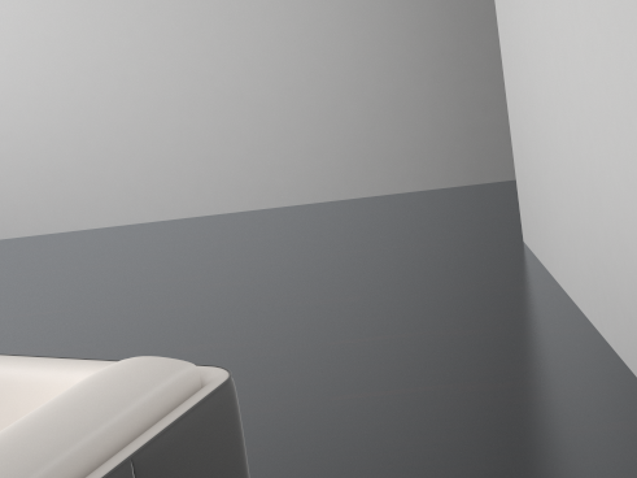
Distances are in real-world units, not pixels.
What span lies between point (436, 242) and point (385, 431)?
2.18 meters

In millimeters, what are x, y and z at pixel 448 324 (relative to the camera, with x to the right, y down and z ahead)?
(469, 300, 4352)

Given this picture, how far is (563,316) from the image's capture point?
169 inches

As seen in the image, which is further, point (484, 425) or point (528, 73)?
point (528, 73)

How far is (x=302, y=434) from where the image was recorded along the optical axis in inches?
138

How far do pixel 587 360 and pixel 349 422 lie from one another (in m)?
0.83

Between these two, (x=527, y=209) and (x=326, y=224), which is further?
(x=326, y=224)

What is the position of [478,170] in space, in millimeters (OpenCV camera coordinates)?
(918, -399, 6731)

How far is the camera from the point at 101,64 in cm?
655

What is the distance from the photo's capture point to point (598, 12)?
3.38 meters

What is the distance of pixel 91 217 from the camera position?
22.2 ft

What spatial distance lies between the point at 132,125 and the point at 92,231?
66cm

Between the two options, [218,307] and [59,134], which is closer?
[218,307]

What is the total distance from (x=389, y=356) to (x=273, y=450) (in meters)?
0.78

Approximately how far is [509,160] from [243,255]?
185cm

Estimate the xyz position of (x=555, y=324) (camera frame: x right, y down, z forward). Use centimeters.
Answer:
(83, 29, 423)

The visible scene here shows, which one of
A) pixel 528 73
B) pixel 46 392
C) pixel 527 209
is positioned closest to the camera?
pixel 46 392

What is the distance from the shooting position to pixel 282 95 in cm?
661

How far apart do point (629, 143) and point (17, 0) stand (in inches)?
168

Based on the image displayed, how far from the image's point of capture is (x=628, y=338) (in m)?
3.69

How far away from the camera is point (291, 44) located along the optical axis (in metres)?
6.55

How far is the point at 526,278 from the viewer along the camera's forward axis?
481 cm

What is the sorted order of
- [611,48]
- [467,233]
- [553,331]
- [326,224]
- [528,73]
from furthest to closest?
[326,224], [467,233], [528,73], [553,331], [611,48]
